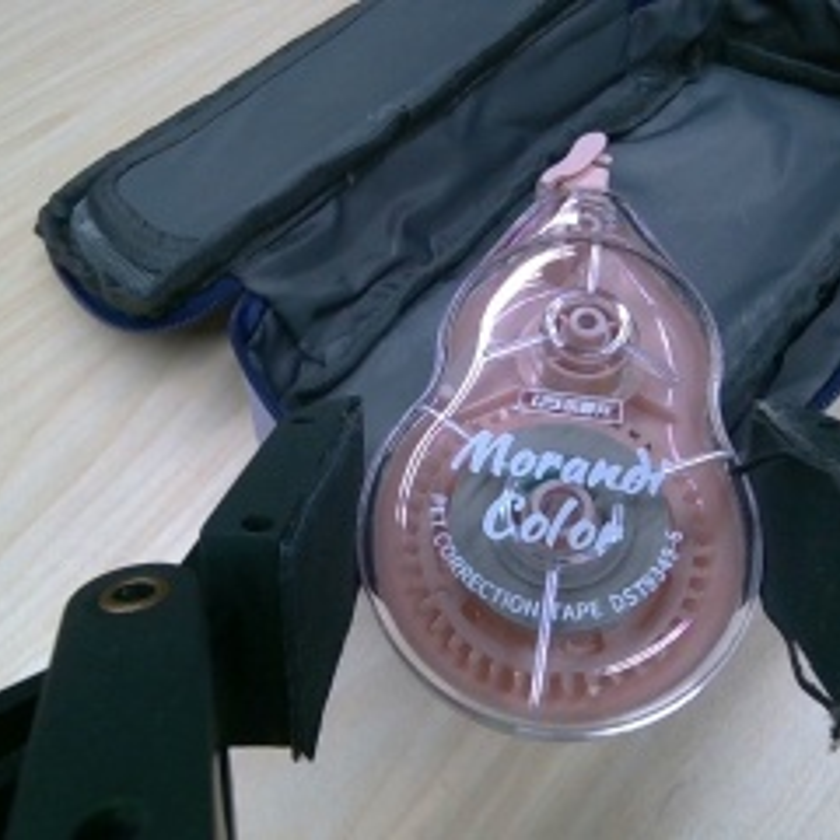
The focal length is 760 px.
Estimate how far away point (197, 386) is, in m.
0.223
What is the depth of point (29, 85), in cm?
30.4
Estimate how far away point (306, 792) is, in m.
0.167
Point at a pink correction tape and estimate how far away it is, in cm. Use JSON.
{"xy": [558, 554], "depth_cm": 8.4}
